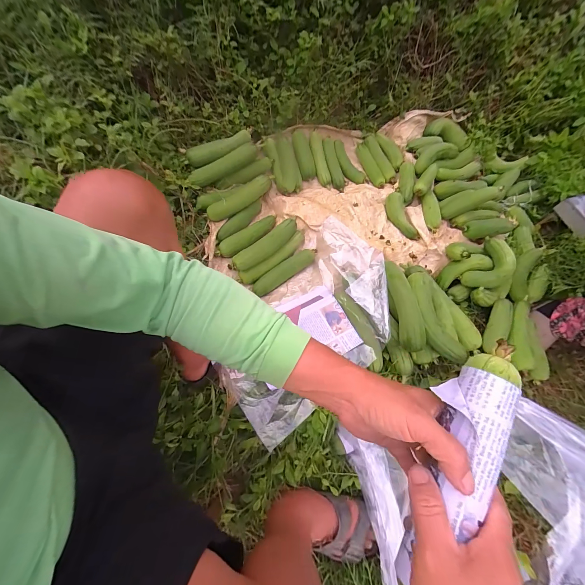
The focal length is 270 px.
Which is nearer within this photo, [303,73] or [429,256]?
[429,256]

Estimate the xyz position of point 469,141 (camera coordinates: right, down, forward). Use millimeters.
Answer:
(659, -561, 1004)

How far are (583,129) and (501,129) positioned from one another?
25.2cm

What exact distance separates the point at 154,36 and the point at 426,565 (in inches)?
50.19

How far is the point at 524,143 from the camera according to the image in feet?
3.49

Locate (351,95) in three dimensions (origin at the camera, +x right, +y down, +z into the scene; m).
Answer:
(0.230, -0.769, 1.050)

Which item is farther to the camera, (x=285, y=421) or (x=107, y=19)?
(x=107, y=19)

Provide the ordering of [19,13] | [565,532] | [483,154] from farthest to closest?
[483,154] → [19,13] → [565,532]

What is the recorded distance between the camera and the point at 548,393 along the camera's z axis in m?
0.69

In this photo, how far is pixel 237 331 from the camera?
0.951ft

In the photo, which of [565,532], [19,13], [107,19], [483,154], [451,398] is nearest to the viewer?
[451,398]

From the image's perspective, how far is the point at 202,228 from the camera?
901mm

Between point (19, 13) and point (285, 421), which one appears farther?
point (19, 13)

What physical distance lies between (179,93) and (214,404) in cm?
102.3

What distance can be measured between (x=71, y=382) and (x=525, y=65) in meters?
1.68

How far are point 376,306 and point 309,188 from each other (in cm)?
54.2

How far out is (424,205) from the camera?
929mm

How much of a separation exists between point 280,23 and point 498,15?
741 millimetres

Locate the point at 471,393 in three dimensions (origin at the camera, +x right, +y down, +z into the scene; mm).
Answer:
(169, 95, 255)

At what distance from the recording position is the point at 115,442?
39.8 cm

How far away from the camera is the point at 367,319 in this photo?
71.3 cm

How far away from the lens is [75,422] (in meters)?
0.38

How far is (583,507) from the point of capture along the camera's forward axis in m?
0.53
